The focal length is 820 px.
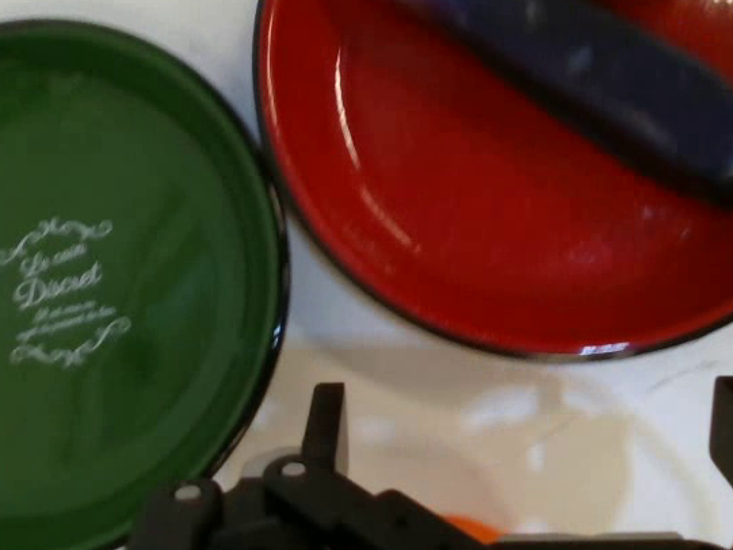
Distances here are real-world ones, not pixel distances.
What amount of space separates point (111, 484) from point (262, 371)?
0.082m

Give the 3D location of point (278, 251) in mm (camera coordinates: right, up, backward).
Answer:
(-36, 10, -332)

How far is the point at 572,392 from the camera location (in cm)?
33.5

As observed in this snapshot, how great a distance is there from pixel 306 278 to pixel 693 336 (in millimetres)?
157

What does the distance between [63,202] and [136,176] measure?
0.035m

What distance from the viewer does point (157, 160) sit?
362 mm

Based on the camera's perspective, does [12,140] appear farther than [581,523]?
Yes

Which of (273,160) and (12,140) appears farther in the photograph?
(12,140)

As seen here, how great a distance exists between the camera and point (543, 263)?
34.0cm

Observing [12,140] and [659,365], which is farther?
[12,140]

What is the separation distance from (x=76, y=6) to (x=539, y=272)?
24.6 cm

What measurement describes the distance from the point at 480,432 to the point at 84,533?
163 millimetres

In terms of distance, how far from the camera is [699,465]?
325 millimetres

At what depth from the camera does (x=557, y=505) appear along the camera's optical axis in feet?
1.080

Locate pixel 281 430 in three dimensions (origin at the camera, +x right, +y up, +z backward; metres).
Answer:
(-0.036, -0.065, -0.347)

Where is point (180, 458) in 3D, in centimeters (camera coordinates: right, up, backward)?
(-7.4, -7.4, -33.2)

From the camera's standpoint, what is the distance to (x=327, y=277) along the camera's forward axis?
35.4 cm

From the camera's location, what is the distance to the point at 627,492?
1.072 ft

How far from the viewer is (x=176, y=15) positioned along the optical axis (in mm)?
377

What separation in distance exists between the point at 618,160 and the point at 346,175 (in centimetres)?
11.3

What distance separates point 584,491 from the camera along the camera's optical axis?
32.9cm
